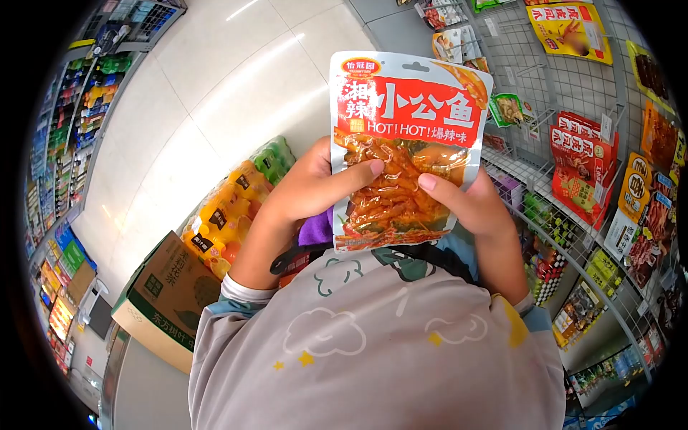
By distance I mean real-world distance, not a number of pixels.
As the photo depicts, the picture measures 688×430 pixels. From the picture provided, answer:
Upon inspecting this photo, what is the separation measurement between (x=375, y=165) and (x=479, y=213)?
0.377ft

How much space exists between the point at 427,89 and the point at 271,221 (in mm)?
205

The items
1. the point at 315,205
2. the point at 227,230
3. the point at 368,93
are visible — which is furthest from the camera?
the point at 227,230

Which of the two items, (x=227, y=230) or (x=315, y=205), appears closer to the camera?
(x=315, y=205)

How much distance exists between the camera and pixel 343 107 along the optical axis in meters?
0.184

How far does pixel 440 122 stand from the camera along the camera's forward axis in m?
0.184

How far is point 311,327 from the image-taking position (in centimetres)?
19.0

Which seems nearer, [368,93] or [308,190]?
[368,93]

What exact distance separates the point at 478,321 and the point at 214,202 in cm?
60.8

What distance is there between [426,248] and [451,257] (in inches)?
1.48

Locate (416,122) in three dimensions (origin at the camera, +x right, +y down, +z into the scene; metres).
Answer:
(0.052, -0.086, 0.185)

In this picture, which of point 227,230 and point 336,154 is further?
point 227,230

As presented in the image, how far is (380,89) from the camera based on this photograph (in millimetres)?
166

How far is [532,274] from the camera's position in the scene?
3.499ft

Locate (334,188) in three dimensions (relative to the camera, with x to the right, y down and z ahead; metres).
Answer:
(-0.023, -0.024, 0.189)

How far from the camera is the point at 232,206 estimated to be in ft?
1.776

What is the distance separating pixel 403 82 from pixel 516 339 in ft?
0.998

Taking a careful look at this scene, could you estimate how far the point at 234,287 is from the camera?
0.274m

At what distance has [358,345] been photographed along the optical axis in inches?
7.43

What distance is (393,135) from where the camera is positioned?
0.191m

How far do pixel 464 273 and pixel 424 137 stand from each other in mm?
200

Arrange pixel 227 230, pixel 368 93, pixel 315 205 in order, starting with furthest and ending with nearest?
pixel 227 230 → pixel 315 205 → pixel 368 93

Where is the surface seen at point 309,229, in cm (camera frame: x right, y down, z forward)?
(-5.8, 1.5, 24.5)
